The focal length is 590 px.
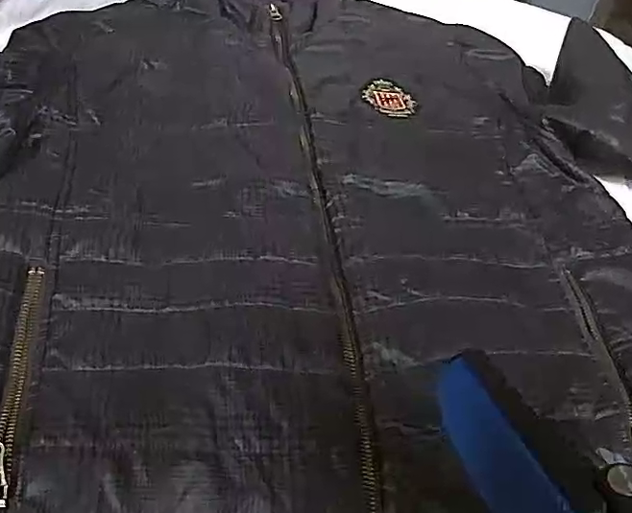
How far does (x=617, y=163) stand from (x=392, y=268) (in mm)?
294

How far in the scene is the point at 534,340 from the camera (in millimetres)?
332

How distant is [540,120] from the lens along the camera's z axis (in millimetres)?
466

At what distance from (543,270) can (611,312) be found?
58 mm

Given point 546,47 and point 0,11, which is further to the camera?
point 546,47

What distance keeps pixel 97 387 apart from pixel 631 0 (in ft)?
4.27

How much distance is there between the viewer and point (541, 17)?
0.80 m

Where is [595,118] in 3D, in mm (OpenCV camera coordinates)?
(239, -106, 447)

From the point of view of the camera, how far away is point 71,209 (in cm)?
33.5

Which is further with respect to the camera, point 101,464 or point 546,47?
point 546,47

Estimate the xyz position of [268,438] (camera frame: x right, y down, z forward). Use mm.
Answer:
(-19, 83, 261)

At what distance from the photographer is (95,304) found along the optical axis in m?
0.29

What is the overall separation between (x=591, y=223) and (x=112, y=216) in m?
0.35

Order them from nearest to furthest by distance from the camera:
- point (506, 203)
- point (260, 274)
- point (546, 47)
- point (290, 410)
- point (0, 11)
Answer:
point (290, 410) < point (260, 274) < point (506, 203) < point (0, 11) < point (546, 47)

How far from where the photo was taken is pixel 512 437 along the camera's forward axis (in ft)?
0.30

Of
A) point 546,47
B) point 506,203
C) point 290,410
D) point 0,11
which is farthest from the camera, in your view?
point 546,47

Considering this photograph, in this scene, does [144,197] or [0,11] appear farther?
[0,11]

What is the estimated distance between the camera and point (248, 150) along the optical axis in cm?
40.9

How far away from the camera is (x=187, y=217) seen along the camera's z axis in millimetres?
352

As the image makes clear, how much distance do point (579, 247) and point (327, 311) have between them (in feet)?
0.68

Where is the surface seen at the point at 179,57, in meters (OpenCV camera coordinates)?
(-0.116, -0.174, 0.482)

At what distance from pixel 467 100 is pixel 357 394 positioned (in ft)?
1.06

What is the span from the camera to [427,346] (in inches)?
12.44
